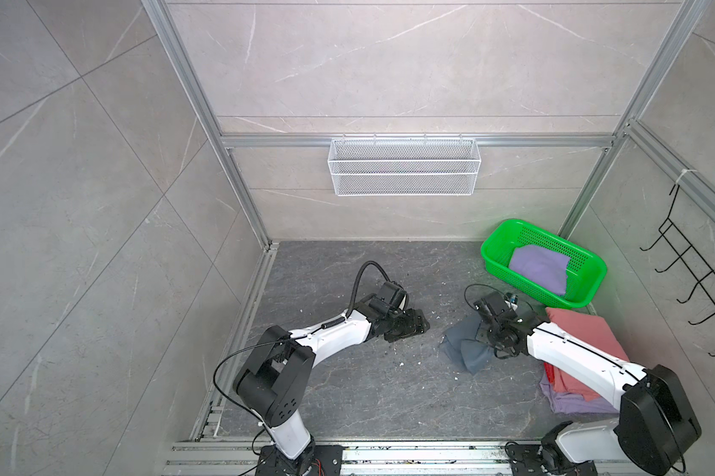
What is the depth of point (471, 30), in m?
0.73
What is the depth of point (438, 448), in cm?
78.6
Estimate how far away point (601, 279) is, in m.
0.99
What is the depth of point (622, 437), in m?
0.46
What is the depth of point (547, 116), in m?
0.89
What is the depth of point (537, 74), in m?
0.81
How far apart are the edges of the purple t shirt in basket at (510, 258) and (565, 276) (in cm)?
19.4
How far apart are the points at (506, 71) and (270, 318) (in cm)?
99.3
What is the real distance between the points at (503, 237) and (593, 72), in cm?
54.6
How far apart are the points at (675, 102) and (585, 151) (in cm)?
24.2
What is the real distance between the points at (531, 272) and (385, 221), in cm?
56.6
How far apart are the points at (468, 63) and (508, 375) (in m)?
0.85
